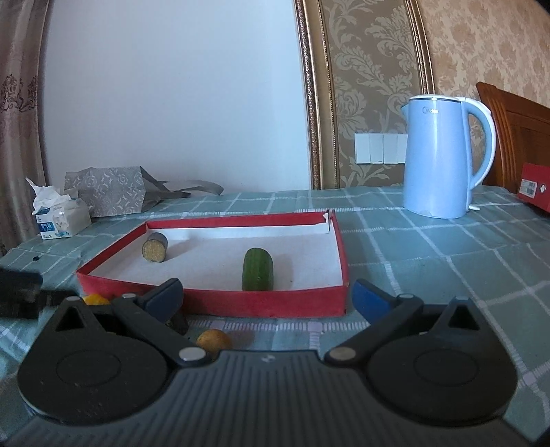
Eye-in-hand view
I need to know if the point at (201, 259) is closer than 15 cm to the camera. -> No
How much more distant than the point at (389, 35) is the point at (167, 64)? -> 18.8 cm
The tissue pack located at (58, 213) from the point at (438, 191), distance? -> 81.3 cm
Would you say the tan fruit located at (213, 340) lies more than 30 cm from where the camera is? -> No
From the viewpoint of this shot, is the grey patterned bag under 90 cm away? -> Yes
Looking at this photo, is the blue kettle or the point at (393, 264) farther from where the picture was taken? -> The blue kettle
